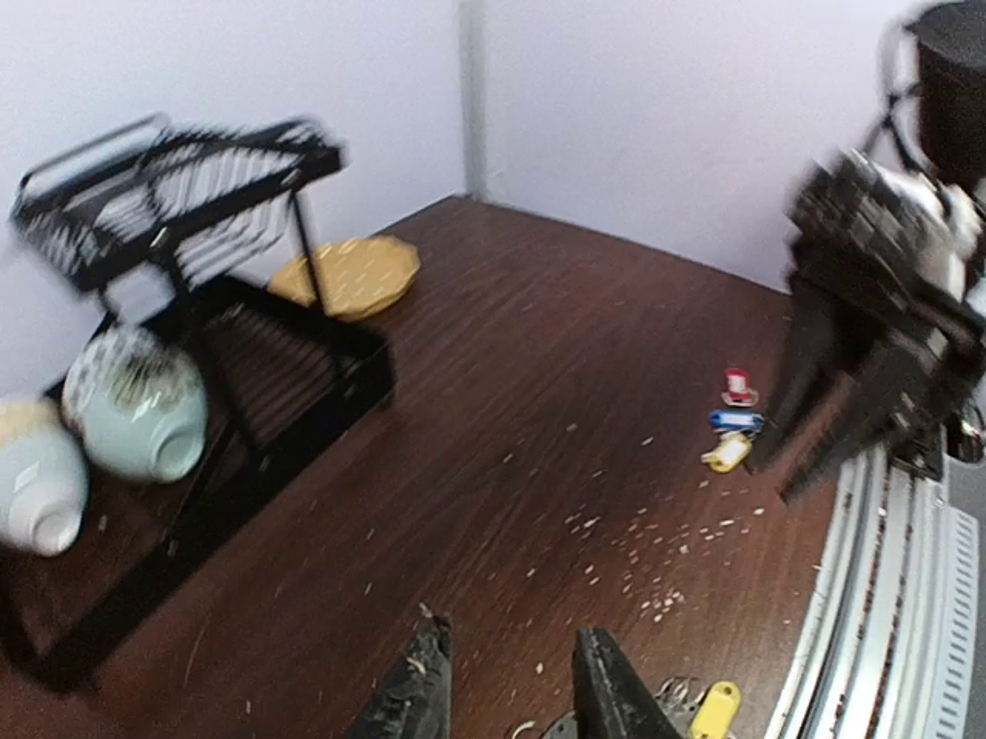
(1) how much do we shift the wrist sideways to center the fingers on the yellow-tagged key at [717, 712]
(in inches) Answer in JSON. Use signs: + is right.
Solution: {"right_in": 5.1}
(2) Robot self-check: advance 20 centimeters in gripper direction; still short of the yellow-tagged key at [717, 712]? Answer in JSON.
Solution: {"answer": false}
